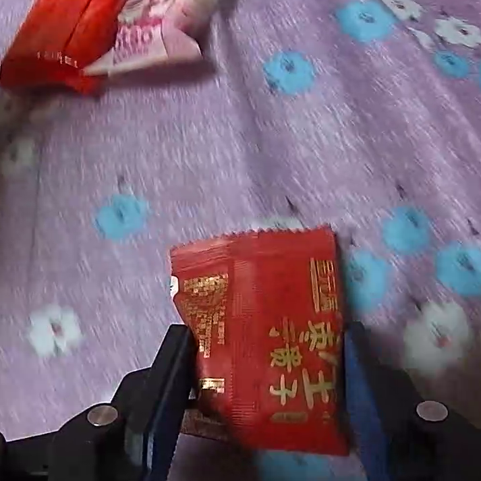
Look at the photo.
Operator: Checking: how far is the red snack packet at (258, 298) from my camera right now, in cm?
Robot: 11.6 cm
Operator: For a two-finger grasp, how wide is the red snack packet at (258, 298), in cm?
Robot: 3.9 cm
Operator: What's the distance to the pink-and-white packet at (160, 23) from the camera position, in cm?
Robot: 15.1 cm
